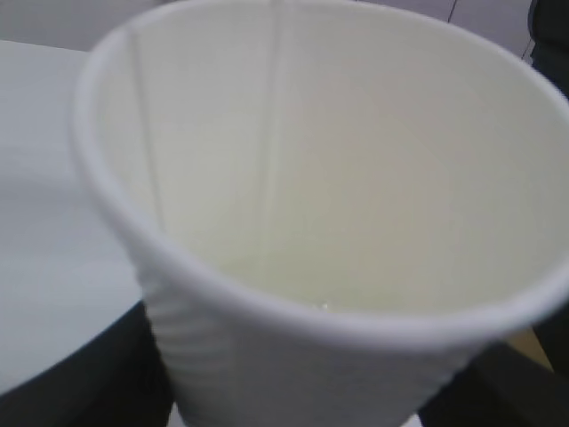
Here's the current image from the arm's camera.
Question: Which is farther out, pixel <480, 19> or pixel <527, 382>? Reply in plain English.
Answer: Looks like pixel <480, 19>.

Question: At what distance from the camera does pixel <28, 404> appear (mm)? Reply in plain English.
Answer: It's 61 millimeters away.

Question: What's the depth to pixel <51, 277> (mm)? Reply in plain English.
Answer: That's 238 millimeters.

